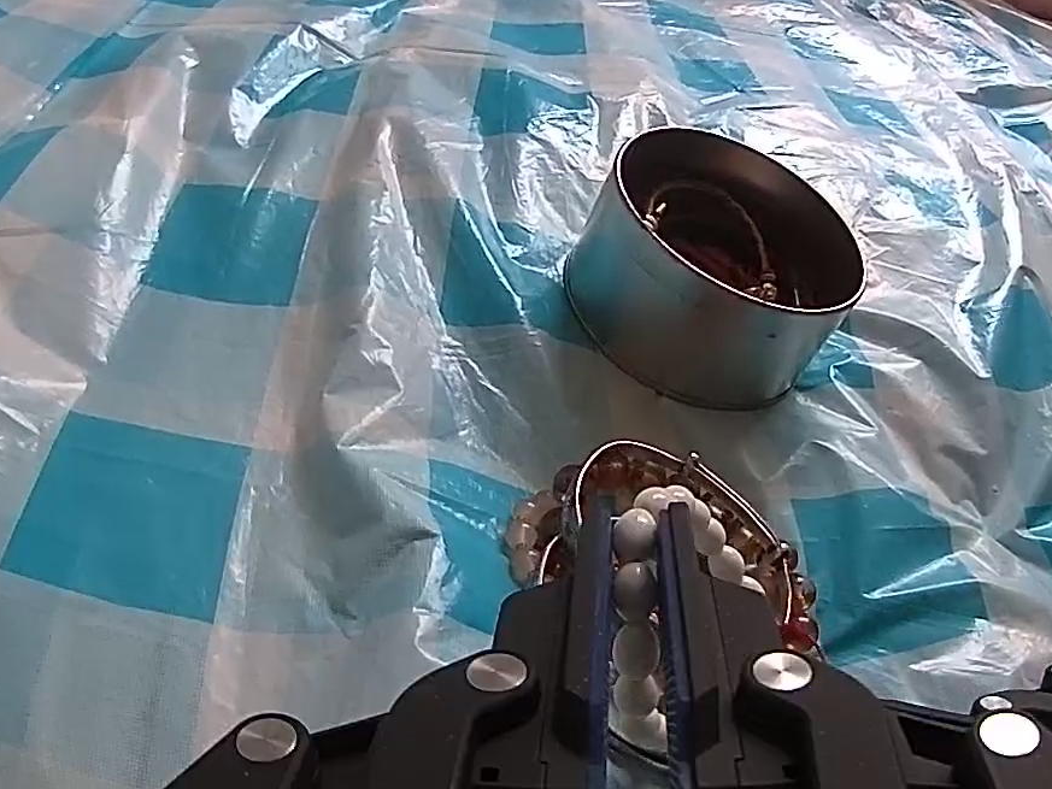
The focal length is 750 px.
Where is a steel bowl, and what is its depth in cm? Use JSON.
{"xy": [724, 324], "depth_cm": 22.6}
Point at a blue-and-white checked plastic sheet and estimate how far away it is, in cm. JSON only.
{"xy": [129, 357], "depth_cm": 18.5}
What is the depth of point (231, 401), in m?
0.190
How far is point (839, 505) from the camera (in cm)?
22.4
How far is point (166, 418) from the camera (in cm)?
17.7
